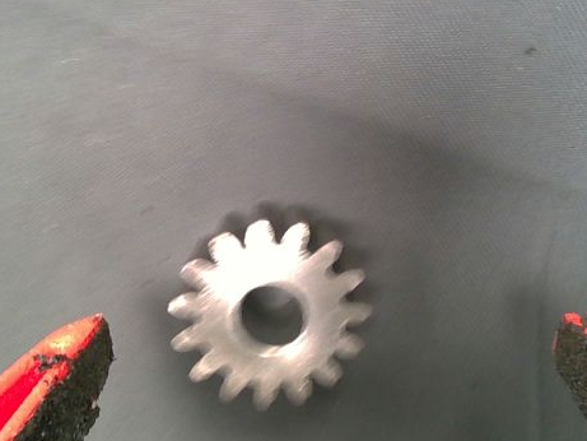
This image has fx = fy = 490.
Depth estimate for the spot at pixel 545,379, please. Report lengths in m. Just the number.
=> 0.135
Depth estimate for the smaller gear at 269,312, please. Report lengths in m. Just the number.
=> 0.122
Need depth of the spot at pixel 28,249 from the camera. Report lengths in m. Just the number.
=> 0.126
Roughly how far is the spot at pixel 212,324 from the smaller gear at 269,312 in the actual scene in m? Just the number.
=> 0.017
Tell me the distance from the viewpoint to the spot at pixel 452,143. Report lengths in m. Just the number.
=> 0.124
How far into the scene is the spot at pixel 79,263, counting from the camera in m? Just the number.
=> 0.127
